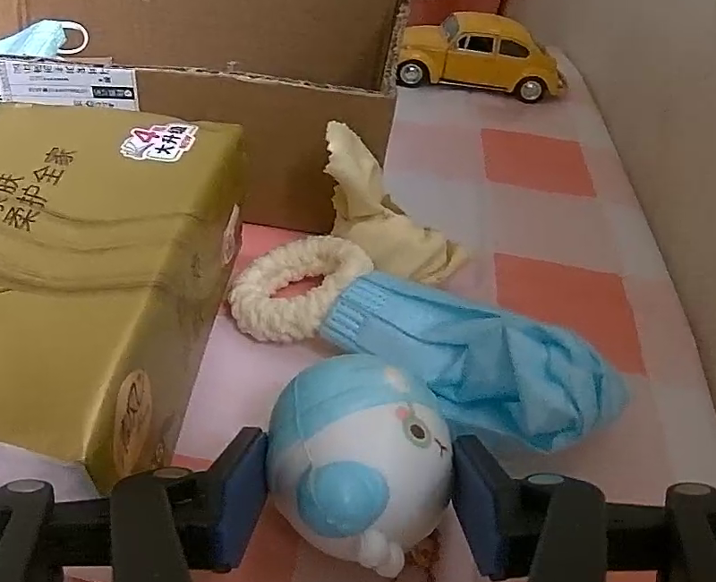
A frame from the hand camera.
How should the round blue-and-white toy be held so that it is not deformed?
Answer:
With a gentle, even grip
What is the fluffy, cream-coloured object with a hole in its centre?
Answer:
It is a ring-shaped fabric band resembling a hair scrunchie.
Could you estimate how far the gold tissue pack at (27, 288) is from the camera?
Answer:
approximately 13.8 cm
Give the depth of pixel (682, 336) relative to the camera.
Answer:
approximately 24.1 cm
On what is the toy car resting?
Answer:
The checked cloth
